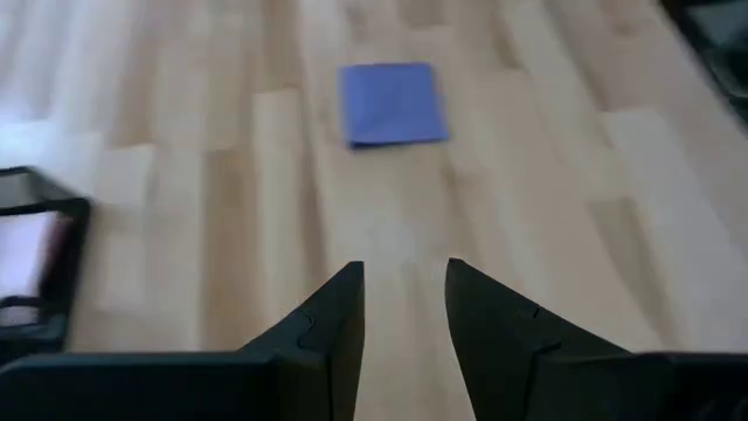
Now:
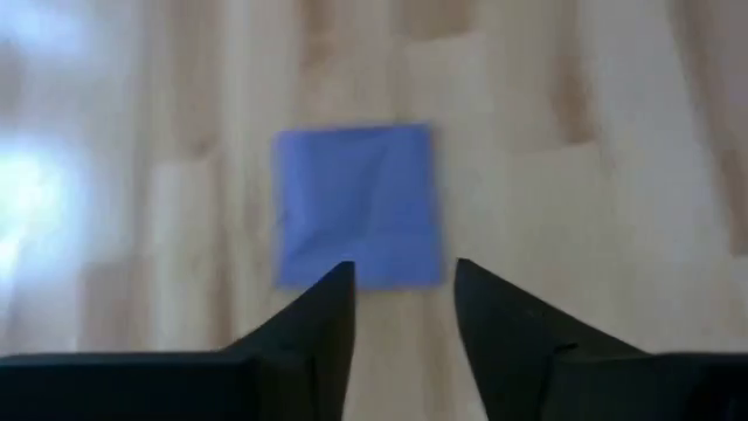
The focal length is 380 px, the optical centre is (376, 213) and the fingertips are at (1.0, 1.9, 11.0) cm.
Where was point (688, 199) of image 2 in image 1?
[573, 92]
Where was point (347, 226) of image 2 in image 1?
[385, 114]
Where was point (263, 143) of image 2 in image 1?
[329, 79]
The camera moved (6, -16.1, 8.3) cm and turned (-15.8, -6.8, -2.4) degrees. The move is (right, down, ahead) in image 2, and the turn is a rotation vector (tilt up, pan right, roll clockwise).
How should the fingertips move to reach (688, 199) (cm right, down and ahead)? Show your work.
In image 1: (573, 92)
Lens distortion: small
Corrected for the turn = (573, 92) rotated by (15.8, 6.8, 2.4) degrees = (678, -43)
Shift in y = -43 − 199 = -242 px
Pixels from centre = -43 − 213 = -256 px
Depth = (focal length × move down − pixels from centre × move ahead) ÷ shift = (380 × (-16.1) − (-256) × 8.3) ÷ (-242) = (-6118 − (-2124.8)) ÷ (-242) = -3993.2 ÷ (-242) = 16.5 cm
Right of the camera ≈ 13.8 cm
Down from the camera ≈ -0.6 cm
From the fingertips = (right, down, depth) − fingertips = (13.8, -0.6, 16.5) − (1.0, 1.9, 11.0) = (12.8, -2.5, 5.5) cm
Between the fingers? no
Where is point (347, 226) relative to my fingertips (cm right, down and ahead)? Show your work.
In image 1: (385, 114)
Lens distortion: small
Corrected for the turn = (385, 114) rotated by (15.8, 6.8, 2.4) degrees = (442, -10)
Shift in y = -10 − 226 = -236 px
Pixels from centre = -10 − 213 = -223 px
Depth = (focal length × move down − pixels from centre × move ahead) ÷ shift = (380 × (-16.1) − (-223) × 8.3) ÷ (-236) = (-6118 − (-1850.9)) ÷ (-236) = -4267.1 ÷ (-236) = 18.1 cm
Right of the camera = (x − centre x) × depth ÷ focal length = (347 − 376) × 18.1 ÷ 380 = -1.4 cm
Down from the camera = (y − centre y) × depth ÷ focal length = (226 − 213) × 18.1 ÷ 380 = 0.6 cm
From the fingertips = (right, down, depth) − fingertips = (-1.4, 0.6, 18.1) − (1.0, 1.9, 11.0) = (-2.4, -1.3, 7.1) cm
Between the fingers? no
